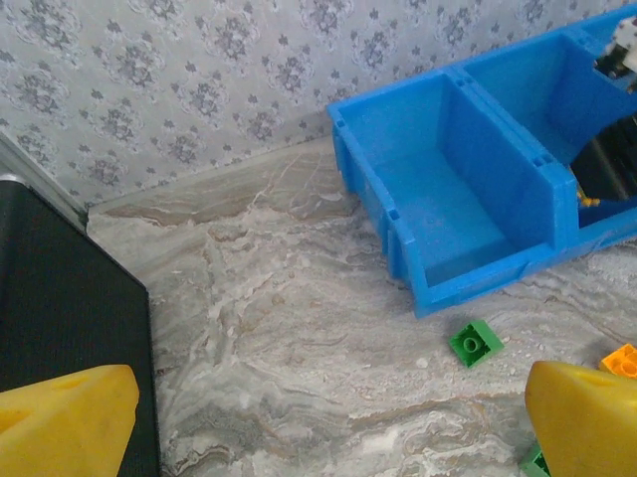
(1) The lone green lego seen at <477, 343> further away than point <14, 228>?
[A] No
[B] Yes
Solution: [B]
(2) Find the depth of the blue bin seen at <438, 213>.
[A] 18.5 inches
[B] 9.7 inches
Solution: [A]
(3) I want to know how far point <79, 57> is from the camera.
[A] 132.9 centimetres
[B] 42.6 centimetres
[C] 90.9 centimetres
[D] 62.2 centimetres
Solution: [B]
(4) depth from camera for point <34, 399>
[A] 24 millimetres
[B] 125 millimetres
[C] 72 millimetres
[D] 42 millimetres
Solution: [C]
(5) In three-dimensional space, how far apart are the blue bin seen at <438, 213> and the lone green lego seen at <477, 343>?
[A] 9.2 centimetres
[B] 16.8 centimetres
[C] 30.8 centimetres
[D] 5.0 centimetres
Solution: [B]
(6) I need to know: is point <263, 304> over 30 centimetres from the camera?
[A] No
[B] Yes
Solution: [B]
